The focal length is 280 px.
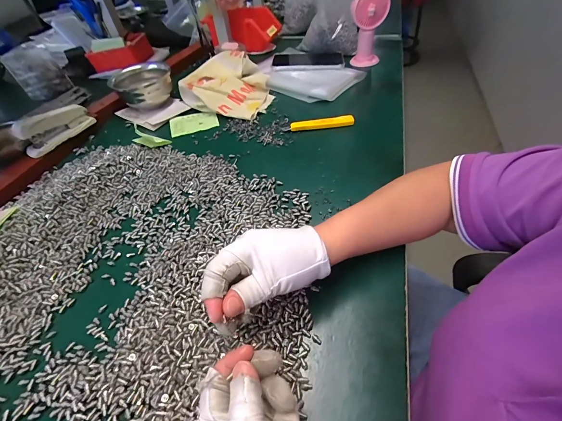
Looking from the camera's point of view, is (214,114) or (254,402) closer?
(254,402)

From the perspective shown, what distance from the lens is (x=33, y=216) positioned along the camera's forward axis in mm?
390

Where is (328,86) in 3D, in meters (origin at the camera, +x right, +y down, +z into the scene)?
(0.097, -0.251, 0.563)

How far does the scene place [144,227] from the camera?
1.295 ft

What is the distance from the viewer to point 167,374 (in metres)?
0.26

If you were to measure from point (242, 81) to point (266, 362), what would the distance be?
0.58 meters

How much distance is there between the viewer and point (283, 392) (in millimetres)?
201

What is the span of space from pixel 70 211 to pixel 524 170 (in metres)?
0.56

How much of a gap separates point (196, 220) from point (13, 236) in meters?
0.24

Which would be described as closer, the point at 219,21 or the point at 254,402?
the point at 254,402

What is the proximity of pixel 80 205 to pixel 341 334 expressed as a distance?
408 mm

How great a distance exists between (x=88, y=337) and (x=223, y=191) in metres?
0.24

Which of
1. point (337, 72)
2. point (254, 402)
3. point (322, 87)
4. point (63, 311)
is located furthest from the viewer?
point (337, 72)

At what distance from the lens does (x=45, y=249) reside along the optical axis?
372mm

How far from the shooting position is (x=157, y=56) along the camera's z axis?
0.80 meters

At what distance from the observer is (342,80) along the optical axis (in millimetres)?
591

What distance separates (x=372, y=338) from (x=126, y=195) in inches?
15.95

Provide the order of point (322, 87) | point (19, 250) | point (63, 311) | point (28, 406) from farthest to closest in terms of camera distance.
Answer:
point (322, 87) > point (19, 250) > point (63, 311) > point (28, 406)

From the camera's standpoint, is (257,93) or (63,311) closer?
(63,311)

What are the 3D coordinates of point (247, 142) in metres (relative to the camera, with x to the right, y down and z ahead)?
(-0.061, -0.125, 0.506)

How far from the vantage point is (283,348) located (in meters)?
0.27

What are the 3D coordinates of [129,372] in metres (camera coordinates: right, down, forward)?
(-0.144, 0.155, 0.265)

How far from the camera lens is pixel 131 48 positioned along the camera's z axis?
0.72 meters
